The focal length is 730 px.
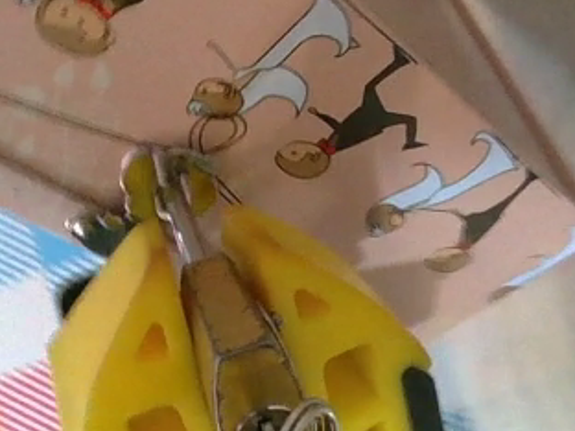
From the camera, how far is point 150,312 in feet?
0.340

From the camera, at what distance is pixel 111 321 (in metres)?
0.106

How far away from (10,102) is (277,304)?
0.062m

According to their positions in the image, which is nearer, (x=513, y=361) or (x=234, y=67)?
(x=234, y=67)

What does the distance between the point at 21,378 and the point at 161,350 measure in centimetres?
66.6

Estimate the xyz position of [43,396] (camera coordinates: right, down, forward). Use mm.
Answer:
(-240, 178, 706)

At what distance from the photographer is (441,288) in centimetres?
20.2

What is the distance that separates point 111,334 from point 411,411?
0.162 ft

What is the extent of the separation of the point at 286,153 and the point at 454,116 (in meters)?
0.039

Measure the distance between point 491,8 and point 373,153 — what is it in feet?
0.477

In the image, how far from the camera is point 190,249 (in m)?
0.119

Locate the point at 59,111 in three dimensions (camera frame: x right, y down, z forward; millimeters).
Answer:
(-41, -19, 131)

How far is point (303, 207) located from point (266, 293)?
67mm

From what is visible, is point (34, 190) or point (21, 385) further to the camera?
point (21, 385)

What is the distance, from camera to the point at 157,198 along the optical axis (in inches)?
5.38

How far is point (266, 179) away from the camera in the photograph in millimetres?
160

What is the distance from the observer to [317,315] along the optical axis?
110 mm

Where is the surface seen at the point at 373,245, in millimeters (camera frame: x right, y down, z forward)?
(22, 8, 187)

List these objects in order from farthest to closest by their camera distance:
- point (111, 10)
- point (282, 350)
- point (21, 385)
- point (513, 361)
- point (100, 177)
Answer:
point (21, 385) → point (513, 361) → point (100, 177) → point (111, 10) → point (282, 350)

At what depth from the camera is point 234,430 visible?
0.309 ft

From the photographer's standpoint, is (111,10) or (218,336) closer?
(218,336)

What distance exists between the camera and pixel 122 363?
0.338ft

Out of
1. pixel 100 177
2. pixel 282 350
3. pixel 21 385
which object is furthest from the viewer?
pixel 21 385
